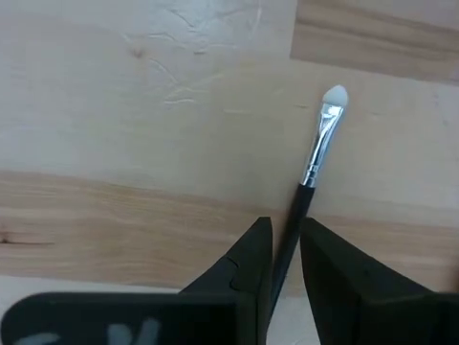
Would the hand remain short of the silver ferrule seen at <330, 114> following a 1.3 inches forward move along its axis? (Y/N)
N
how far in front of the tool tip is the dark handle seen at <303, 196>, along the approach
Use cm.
The dark handle seen at <303, 196> is 1.2 centimetres ahead.
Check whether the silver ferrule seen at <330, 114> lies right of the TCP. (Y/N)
Y
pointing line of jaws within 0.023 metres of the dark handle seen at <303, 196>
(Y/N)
Y
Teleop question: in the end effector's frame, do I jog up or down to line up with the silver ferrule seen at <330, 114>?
For pointing at the silver ferrule seen at <330, 114>, the required vertical shift in gripper coordinates is up.
